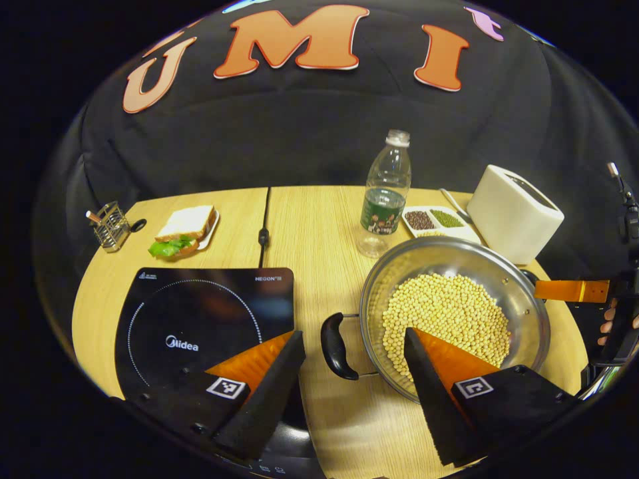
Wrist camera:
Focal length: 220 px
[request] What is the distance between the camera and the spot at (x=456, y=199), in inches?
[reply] The camera is 20.2 in from the spot at (x=456, y=199).
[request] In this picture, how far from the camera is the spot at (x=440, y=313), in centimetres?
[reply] Close to 24.0 cm.
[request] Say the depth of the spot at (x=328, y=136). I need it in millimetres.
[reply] Estimated at 488 mm.
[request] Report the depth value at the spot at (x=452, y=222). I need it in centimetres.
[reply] About 39.7 cm.
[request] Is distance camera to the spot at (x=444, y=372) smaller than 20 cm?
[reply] yep
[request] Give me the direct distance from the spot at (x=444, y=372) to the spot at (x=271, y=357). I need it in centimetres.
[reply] Estimated: 9.7 cm.
